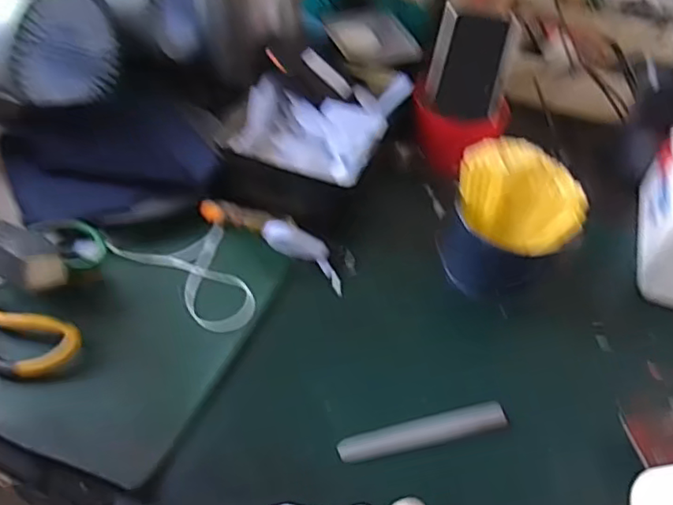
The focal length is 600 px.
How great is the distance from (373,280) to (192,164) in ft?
0.702

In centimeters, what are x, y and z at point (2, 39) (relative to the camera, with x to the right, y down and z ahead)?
(-31.9, -20.3, 59.5)

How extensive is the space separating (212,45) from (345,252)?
1.042ft

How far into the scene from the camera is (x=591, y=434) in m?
0.462

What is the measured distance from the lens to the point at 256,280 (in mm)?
545

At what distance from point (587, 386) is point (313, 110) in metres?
0.389

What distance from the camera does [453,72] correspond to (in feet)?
2.209

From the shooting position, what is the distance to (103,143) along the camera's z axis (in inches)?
23.35

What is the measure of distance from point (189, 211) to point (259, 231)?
0.076 m

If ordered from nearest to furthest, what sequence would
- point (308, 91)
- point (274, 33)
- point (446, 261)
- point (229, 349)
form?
point (229, 349) → point (446, 261) → point (308, 91) → point (274, 33)

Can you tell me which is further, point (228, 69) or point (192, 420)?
point (228, 69)

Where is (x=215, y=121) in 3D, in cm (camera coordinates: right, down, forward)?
(-13.2, -14.2, 66.7)

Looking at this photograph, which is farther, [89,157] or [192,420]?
[89,157]

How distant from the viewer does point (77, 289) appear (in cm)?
52.3

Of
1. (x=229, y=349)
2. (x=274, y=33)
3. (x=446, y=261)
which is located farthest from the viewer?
(x=274, y=33)

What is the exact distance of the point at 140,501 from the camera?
403mm

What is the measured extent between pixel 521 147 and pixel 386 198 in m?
0.165

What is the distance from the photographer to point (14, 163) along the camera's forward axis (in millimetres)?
604

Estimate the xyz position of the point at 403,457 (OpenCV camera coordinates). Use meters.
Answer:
(0.051, 0.156, 0.448)

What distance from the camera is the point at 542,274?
21.21 inches

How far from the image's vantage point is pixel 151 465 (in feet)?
1.373

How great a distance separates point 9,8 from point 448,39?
1.479 feet
